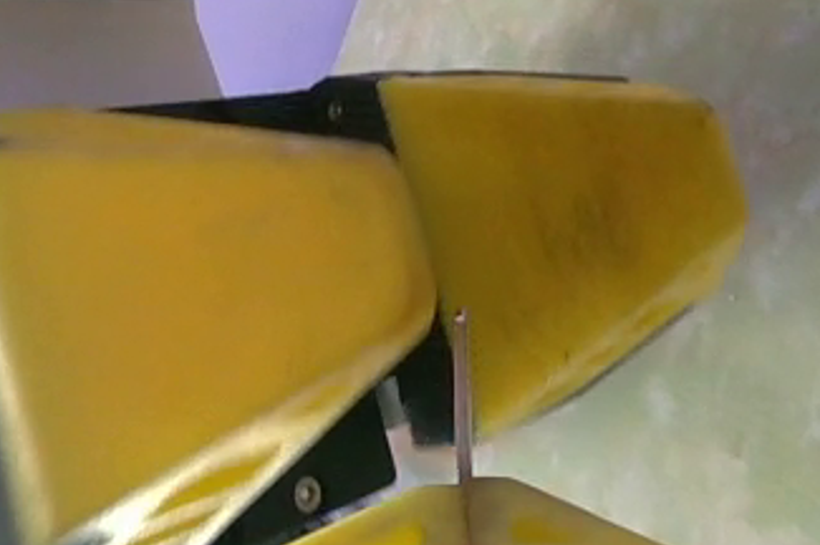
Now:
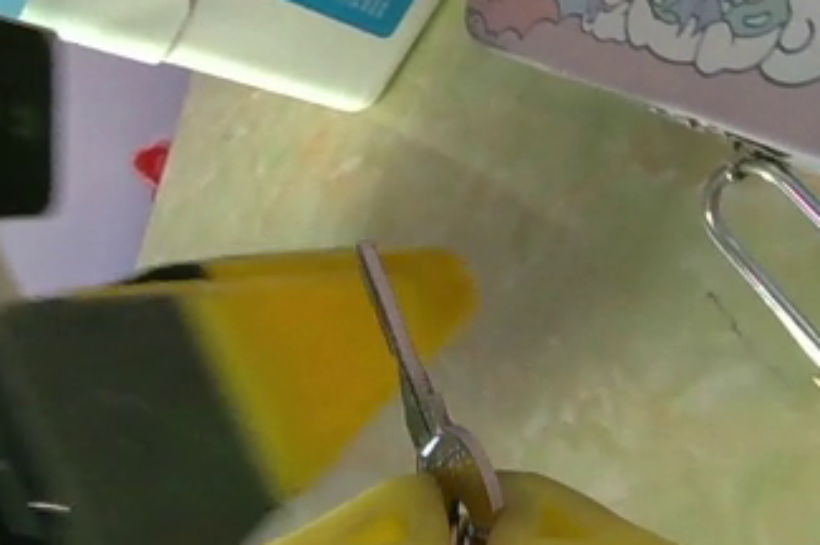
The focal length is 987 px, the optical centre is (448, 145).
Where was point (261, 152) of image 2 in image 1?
out of view
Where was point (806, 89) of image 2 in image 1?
out of view
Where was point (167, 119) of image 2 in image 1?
out of view
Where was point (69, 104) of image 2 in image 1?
out of view
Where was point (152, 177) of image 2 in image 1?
out of view
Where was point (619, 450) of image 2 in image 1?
out of view
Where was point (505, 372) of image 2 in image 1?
[778, 137]
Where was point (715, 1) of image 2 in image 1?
out of view
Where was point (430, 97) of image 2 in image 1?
out of view
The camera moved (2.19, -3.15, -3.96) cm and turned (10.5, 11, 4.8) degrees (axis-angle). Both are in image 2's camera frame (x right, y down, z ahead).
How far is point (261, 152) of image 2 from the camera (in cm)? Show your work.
In image 1: out of view, so can't triangulate
Estimated depth ≈ 57.6 cm
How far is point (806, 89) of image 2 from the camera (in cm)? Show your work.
In image 1: out of view, so can't triangulate
Estimated depth ≈ 17.0 cm
